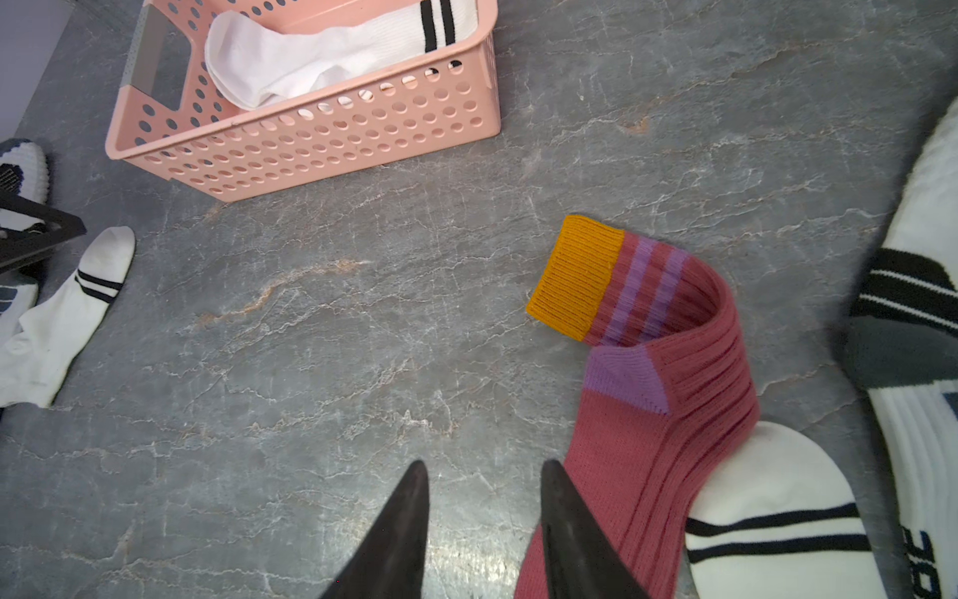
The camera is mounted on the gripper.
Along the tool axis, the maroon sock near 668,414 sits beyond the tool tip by 2.9 in.
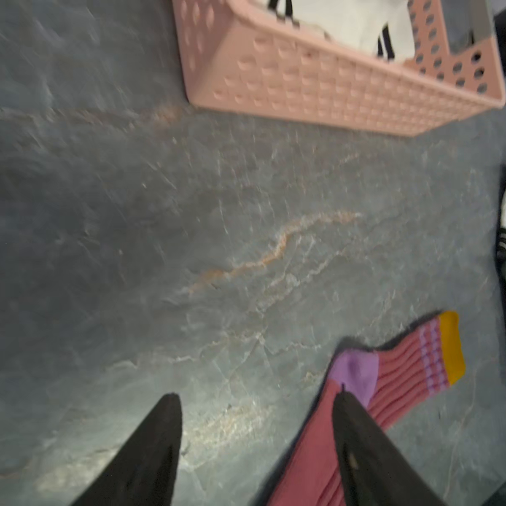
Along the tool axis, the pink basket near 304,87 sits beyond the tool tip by 5.6 in.
